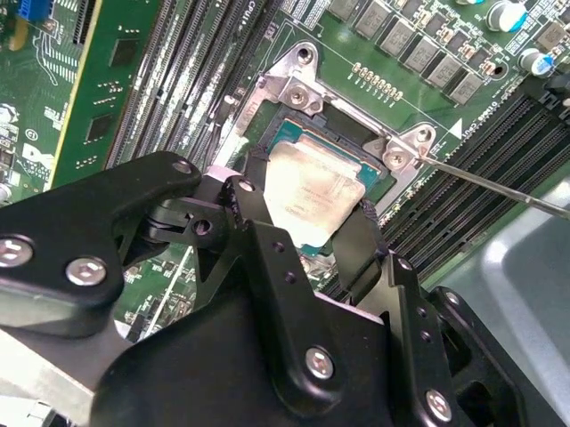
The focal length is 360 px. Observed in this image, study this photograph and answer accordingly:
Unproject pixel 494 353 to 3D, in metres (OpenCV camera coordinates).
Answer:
(0.057, 0.038, 0.094)

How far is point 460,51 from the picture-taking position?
0.121 m

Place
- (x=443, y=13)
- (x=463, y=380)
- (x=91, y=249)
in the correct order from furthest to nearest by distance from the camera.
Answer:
(x=443, y=13)
(x=463, y=380)
(x=91, y=249)

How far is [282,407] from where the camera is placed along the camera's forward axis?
0.191ft

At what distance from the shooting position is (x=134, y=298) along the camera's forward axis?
205 mm

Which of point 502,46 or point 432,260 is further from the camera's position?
point 432,260

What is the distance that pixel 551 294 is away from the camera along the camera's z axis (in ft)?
0.443

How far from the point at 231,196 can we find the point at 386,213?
3.25 inches

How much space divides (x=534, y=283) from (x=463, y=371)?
7.5 centimetres

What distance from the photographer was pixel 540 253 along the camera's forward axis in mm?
146

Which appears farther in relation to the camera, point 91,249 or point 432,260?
point 432,260

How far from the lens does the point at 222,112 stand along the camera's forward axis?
138 millimetres

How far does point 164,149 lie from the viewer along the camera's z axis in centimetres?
14.8

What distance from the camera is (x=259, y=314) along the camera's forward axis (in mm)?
71

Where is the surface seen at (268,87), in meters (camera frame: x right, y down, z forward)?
(-0.005, -0.046, 0.131)

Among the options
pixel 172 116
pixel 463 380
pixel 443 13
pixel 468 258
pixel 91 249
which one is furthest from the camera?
pixel 468 258

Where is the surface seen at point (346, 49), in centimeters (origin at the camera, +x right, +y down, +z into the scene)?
(2.2, -5.7, 12.3)

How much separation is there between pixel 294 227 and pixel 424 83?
7.6 cm

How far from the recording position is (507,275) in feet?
0.506

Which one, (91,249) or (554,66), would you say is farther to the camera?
(554,66)

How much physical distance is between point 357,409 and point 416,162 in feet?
0.342

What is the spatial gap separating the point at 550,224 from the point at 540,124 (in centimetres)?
4.5
